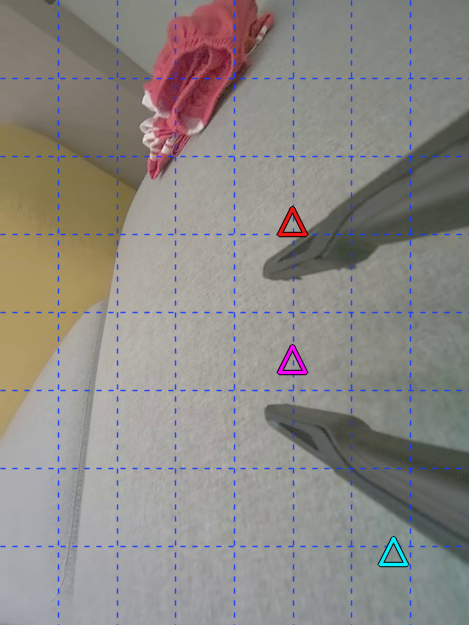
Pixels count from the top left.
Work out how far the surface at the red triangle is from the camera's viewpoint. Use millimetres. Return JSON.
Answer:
{"result_mm": 177}
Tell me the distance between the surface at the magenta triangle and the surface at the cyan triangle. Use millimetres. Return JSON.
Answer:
{"result_mm": 75}
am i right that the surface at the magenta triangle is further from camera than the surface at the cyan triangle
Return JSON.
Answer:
{"result": true}
